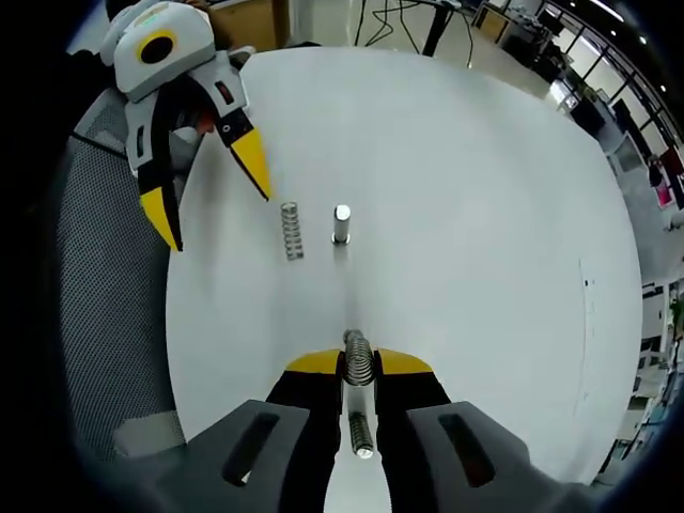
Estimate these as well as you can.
[request] Using depth, how far is the spring at 360,369 from the spot at pixel 313,336? Report lengths in m.
[reply] 0.081 metres
[request] Give the depth of the spring at 360,369 relative to the camera. Report lengths in m.
[reply] 0.109 metres
[request] Determine whether the spot at pixel 332,360 or the bare pin at 342,226 is closer to the camera.
[reply] The spot at pixel 332,360
[request] Kindly provide the distance between the bare pin at 342,226 and the spot at pixel 523,285. Report lengths in m.
[reply] 0.217 metres
[request] Which has the lower depth value, the spot at pixel 386,164 or the spot at pixel 313,336?
[reply] The spot at pixel 313,336
[request] Is the spot at pixel 281,254 or the spot at pixel 368,355 the nearer one?
[reply] The spot at pixel 368,355
[request] Find the depth of the spot at pixel 529,319. Report lengths in m.
[reply] 0.194 metres
